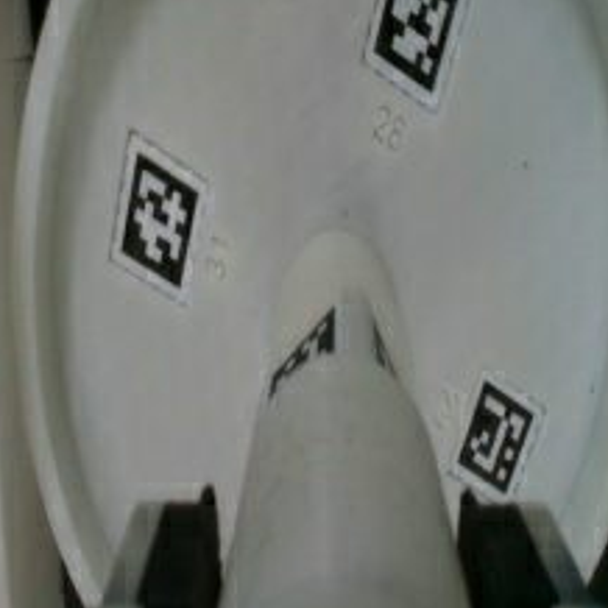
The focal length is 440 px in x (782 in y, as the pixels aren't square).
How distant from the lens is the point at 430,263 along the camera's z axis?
0.476 feet

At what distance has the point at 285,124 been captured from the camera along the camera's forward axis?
0.448 ft

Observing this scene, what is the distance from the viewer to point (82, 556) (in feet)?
0.511

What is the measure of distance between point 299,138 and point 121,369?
0.076 m

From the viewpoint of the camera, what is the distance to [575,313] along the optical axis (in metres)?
0.148

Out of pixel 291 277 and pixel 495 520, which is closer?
pixel 495 520

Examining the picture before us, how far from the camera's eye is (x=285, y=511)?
0.225ft

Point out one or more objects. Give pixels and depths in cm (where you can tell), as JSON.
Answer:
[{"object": "tagged disc", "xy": [244, 160], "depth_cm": 13.9}, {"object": "leg", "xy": [333, 411]}]

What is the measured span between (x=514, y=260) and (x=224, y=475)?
10.8 cm

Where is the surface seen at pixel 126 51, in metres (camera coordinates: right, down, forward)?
(-0.053, -0.042, 0.132)

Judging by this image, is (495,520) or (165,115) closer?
(495,520)

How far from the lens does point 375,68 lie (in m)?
0.133

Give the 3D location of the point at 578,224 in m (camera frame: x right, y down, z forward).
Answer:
(0.089, -0.015, 0.142)

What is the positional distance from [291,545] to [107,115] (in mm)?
106

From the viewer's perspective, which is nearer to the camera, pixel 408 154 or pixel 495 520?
pixel 495 520

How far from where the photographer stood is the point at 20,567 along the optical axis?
0.491 feet

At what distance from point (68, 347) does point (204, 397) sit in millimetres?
46

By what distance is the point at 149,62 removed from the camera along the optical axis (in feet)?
0.437
